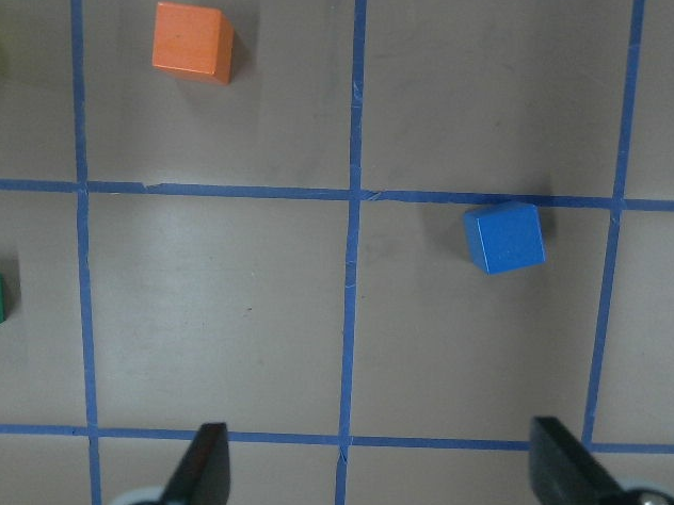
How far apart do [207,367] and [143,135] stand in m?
0.221

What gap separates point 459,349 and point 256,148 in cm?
26.5

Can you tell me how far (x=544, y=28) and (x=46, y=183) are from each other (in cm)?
45.9

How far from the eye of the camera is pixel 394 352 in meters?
0.471

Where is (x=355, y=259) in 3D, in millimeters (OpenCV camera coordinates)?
(17, 6, 457)

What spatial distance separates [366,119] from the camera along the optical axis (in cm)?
43.7

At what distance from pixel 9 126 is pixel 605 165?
1.745 ft

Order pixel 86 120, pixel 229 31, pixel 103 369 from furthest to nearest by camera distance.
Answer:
pixel 103 369 > pixel 86 120 > pixel 229 31

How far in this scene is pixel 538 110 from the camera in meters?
0.434

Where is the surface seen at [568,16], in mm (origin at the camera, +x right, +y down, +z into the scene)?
(198, -202, 421)

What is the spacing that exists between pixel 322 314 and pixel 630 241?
11.47 inches

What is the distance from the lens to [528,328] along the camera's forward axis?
0.467m

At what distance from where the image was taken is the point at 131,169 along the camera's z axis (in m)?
0.445

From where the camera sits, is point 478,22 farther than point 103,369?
No

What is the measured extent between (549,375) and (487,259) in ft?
0.508

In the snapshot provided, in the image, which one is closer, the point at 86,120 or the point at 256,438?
the point at 86,120

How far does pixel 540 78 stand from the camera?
43.0 cm

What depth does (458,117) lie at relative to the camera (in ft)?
1.430

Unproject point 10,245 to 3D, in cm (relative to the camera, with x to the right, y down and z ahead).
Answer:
(-30.1, -0.6, 45.7)

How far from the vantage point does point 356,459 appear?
0.490m

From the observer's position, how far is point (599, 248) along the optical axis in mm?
454

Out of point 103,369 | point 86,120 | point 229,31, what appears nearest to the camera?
point 229,31
